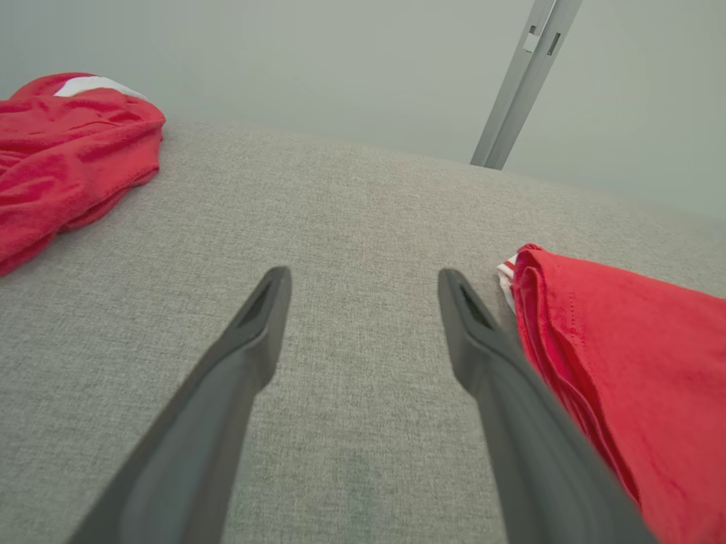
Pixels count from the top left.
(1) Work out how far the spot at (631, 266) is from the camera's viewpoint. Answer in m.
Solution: roughly 0.308 metres
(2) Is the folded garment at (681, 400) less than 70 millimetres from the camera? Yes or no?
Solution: no
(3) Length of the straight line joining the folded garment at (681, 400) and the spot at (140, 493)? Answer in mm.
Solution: roughly 219 millimetres
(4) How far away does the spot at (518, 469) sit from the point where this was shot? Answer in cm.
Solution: roughly 6.3 centimetres
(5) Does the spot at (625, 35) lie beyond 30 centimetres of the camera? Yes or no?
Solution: yes
